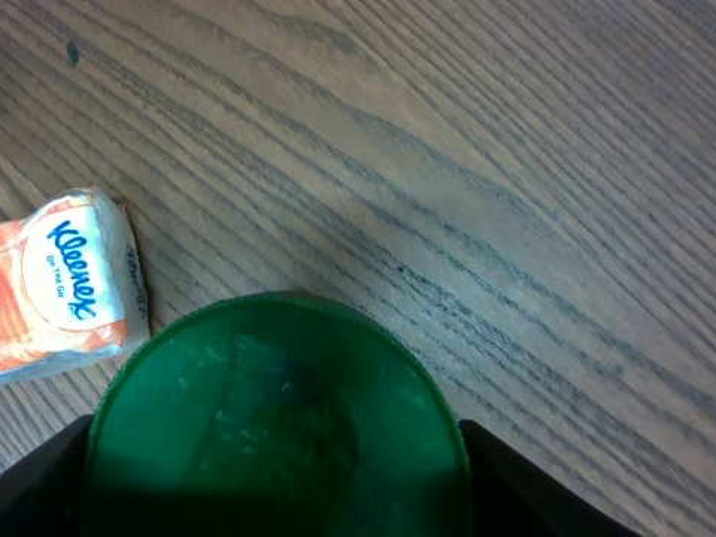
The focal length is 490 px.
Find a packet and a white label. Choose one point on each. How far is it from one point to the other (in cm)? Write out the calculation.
Packet: pixel (17, 303), depth ≈ 14.0 cm
White label: pixel (66, 269), depth ≈ 14.0 cm
Gap across the image ≈ 1.8 cm
Depth gap = 14.0 − 14.0 = 0.0 cm
Straight-line distance = √(gap across the image² + depth gap²) = √(1.8² + 0.0²) = 1.8 cm
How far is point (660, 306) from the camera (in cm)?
15.5
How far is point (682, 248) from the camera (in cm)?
15.6
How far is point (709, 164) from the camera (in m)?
0.16
